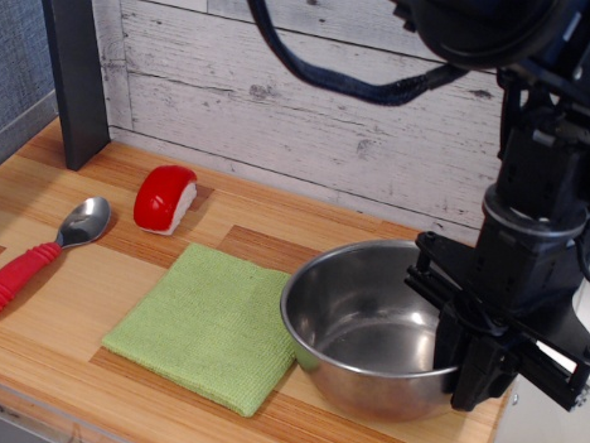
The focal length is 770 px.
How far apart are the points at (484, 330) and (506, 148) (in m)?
0.085
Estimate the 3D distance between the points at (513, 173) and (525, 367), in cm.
8.9
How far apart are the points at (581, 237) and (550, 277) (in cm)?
2.0
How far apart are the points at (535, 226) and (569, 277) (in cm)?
4.9
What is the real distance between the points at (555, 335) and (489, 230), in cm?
5.1
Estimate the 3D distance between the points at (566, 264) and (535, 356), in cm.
4.2
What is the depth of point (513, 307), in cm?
32.3
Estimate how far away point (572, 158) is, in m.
0.278
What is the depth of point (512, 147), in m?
0.295
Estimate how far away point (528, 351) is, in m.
0.336
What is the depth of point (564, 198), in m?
0.289
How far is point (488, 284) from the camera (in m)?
0.330
